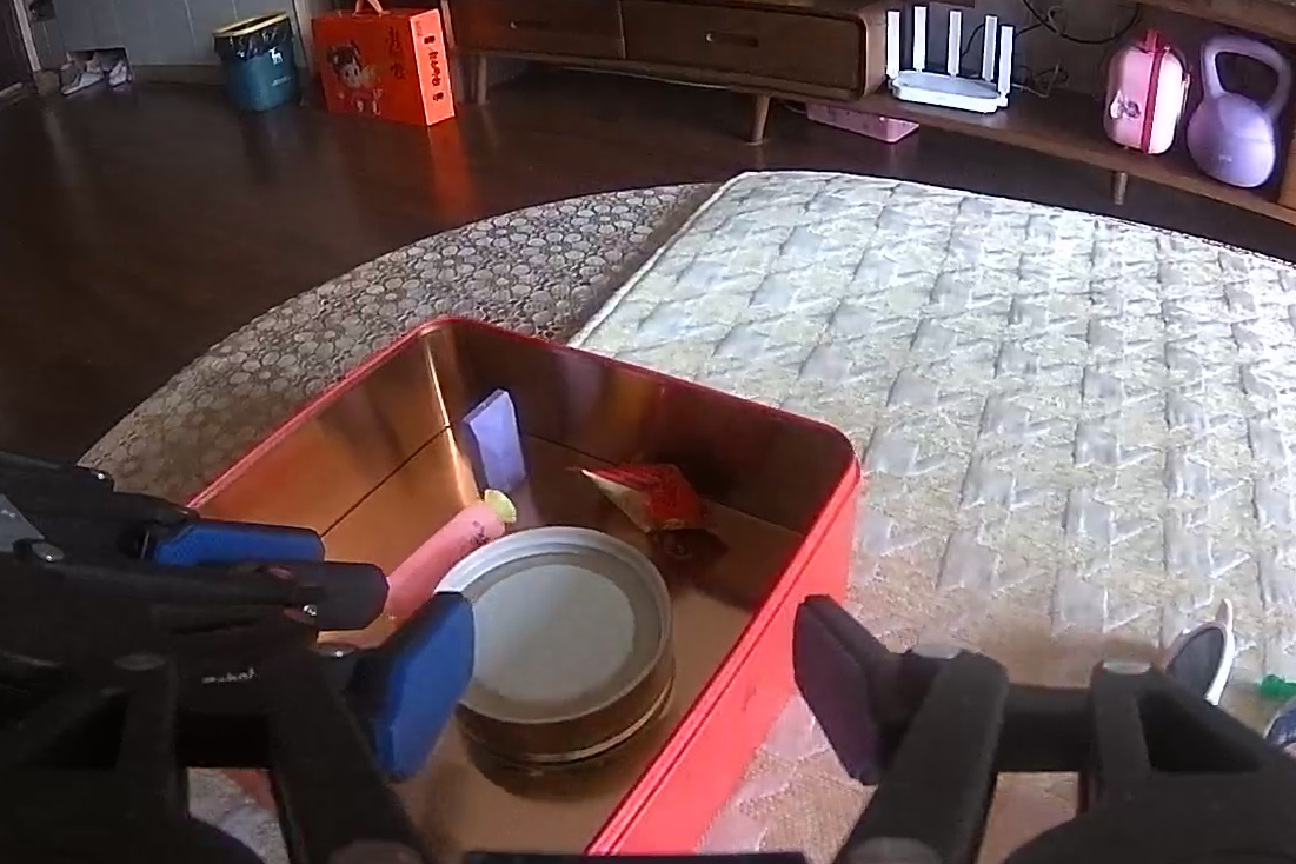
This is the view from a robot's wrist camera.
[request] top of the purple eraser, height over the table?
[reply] 46 millimetres.
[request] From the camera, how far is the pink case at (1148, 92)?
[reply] 1293 millimetres.
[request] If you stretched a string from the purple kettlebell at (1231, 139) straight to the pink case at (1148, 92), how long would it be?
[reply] 175 millimetres.
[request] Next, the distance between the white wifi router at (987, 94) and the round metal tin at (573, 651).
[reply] 1653 millimetres.
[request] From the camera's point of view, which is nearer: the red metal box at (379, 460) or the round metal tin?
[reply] The round metal tin.
